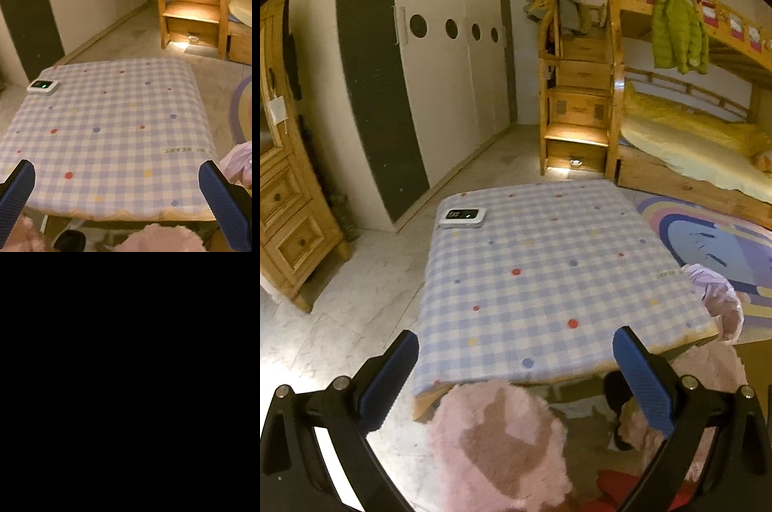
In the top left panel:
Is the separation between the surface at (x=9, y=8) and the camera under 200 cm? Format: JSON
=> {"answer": true}
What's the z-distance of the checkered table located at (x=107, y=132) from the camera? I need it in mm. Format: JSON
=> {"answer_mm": 445}
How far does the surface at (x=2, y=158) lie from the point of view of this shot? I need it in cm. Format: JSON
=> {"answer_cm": 42.3}
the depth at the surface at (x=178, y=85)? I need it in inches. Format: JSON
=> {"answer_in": 20.9}
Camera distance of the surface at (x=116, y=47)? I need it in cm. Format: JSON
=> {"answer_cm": 168.5}
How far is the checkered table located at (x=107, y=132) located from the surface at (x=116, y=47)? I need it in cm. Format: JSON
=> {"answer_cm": 140.2}
